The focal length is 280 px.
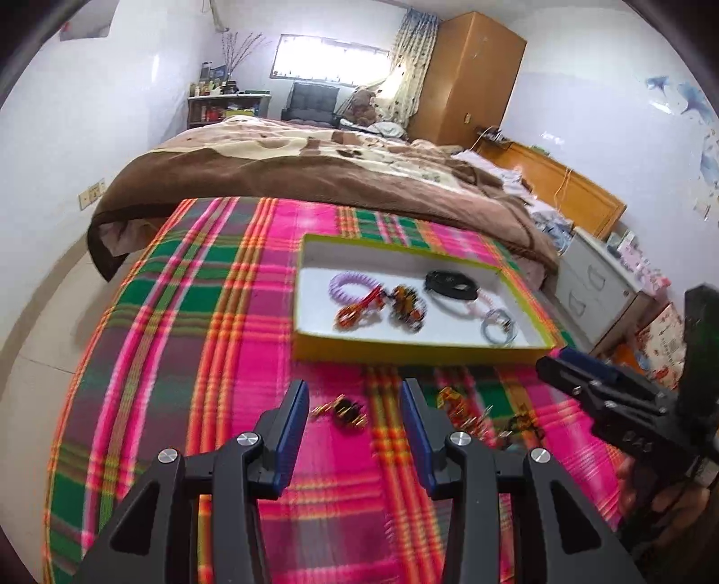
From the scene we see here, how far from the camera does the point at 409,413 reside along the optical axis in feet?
0.326

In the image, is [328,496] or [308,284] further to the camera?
[308,284]

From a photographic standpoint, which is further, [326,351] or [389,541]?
[326,351]

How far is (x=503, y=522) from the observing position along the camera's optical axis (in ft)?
0.459

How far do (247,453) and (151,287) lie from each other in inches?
9.51

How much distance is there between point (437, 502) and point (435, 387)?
0.326 feet

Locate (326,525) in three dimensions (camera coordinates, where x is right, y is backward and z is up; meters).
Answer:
(-0.018, -0.129, -0.127)

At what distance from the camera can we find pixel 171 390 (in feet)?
0.536

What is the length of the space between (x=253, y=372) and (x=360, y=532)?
137 mm

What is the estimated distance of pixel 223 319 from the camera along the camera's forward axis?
223 mm

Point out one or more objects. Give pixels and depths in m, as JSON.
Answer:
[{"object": "plaid cloth", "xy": [202, 337], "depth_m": 0.204}, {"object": "brown blanket", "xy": [315, 180], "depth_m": 0.707}, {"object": "purple coil", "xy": [348, 288], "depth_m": 0.291}]

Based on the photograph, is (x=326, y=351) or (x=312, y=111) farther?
(x=312, y=111)

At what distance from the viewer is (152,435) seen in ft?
0.441

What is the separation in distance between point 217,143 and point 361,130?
193.4cm

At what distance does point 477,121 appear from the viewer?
1780 mm

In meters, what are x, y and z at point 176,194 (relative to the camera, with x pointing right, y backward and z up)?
(-0.470, -0.560, 0.312)

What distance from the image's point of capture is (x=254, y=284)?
10.43 inches

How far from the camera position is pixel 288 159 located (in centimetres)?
73.1
